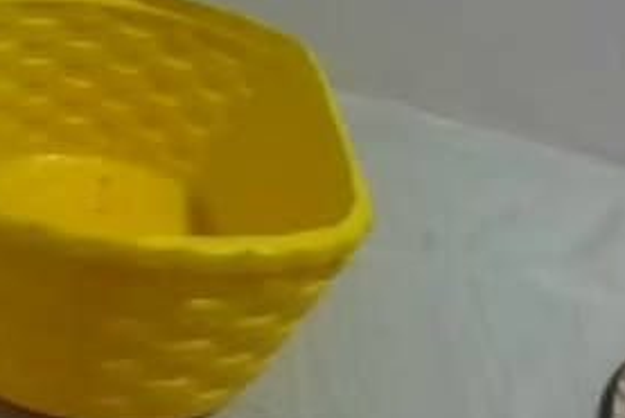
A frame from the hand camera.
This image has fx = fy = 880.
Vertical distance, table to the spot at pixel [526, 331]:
0 inches
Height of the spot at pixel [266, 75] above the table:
3 inches
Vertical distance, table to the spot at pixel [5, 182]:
0 inches
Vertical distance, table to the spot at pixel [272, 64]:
4 inches
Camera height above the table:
11 inches
